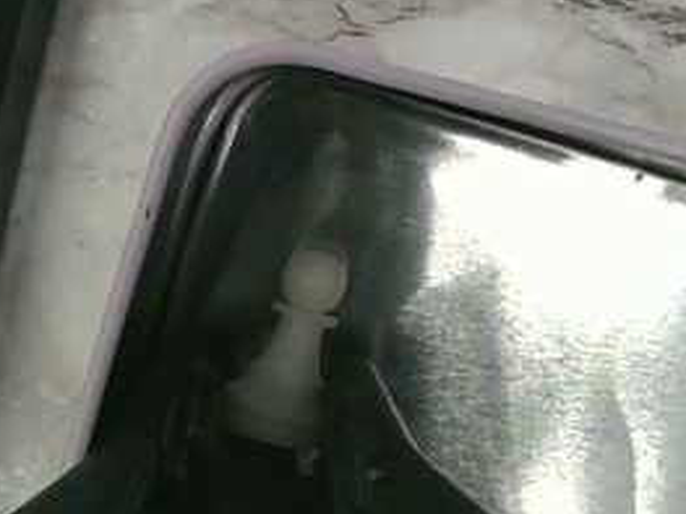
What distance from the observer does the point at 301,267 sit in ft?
0.49

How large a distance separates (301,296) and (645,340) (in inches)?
1.84

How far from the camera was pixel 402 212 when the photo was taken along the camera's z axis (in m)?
0.15

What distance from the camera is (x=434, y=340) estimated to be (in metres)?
0.15

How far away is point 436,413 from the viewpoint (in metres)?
0.15

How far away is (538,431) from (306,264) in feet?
0.13

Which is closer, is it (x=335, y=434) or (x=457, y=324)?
(x=335, y=434)

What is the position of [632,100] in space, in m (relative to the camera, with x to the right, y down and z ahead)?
(0.038, -0.021, 0.151)

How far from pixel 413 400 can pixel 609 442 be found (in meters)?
0.03

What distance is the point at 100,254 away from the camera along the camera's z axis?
6.10 inches

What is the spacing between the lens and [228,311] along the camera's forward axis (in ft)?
0.50

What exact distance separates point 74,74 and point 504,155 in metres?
0.06

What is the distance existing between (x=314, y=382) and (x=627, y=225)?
0.152 ft

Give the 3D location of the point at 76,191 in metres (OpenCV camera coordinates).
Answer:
(-0.036, -0.009, 0.154)

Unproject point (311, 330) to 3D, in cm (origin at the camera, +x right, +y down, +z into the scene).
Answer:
(-0.4, 0.9, 14.8)

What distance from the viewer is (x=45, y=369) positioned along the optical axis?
0.16 m

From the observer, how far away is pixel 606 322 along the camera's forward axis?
15.3 cm

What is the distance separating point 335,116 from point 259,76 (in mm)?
11

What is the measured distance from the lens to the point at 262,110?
14.9 centimetres
